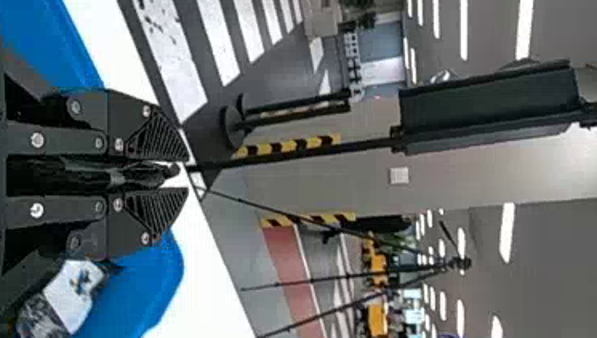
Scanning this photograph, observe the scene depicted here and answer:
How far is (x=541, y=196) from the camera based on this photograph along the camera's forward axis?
95.70 inches

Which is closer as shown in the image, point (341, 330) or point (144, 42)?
point (144, 42)

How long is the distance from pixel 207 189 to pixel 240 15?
1.76 m

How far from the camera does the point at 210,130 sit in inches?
90.40

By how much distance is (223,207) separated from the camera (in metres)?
2.40

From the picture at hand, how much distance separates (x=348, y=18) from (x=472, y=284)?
8831 mm

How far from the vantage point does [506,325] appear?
5093 millimetres

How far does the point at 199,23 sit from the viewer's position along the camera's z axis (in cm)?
229.7

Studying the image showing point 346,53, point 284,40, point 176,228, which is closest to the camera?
point 176,228

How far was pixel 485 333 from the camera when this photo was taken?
616.5cm

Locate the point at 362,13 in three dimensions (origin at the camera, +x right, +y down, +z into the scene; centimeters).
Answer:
(208.0, -506.0, 1133.0)

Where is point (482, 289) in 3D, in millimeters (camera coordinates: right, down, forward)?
(3282, 2147, 6121)

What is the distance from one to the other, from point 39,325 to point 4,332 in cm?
2.3

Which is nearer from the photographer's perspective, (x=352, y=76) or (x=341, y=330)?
(x=341, y=330)

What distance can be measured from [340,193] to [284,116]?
0.73 metres

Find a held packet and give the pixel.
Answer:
(143,175)

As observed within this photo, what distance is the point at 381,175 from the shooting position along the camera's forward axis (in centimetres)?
255.4

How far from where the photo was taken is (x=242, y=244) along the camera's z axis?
2.62 m
